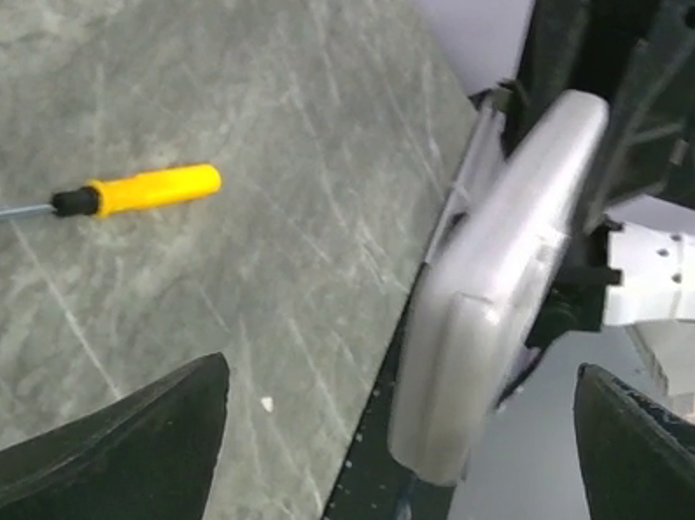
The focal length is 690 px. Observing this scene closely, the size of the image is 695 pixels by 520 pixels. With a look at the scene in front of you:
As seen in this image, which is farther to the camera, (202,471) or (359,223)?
(359,223)

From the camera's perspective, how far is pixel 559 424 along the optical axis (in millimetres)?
698

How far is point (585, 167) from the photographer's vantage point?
191 mm

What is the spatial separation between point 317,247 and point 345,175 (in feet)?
0.238

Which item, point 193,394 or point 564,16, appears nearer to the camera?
point 193,394

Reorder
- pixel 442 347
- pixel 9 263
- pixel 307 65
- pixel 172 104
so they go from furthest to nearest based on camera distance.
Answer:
1. pixel 307 65
2. pixel 172 104
3. pixel 9 263
4. pixel 442 347

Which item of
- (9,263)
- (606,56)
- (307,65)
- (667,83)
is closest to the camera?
(667,83)

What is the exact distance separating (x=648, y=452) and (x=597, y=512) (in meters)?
0.034

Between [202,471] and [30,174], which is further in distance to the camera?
[30,174]

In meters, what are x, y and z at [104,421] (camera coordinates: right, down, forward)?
(-0.037, 0.025, 0.109)

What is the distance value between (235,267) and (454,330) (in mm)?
313

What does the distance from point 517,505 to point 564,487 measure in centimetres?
10.5

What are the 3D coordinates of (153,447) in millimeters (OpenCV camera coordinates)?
(-31, 30, 112)

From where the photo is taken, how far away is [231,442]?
388mm

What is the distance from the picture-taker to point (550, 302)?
0.472m

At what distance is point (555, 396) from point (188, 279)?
46.0cm

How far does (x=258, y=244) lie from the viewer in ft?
1.443

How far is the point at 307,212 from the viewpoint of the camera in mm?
481

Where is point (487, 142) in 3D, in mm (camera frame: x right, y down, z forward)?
(148, -123, 717)

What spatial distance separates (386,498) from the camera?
46.5cm

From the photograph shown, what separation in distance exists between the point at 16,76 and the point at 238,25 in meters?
0.167

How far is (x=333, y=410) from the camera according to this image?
1.488 feet

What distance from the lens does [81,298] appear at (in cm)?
34.4
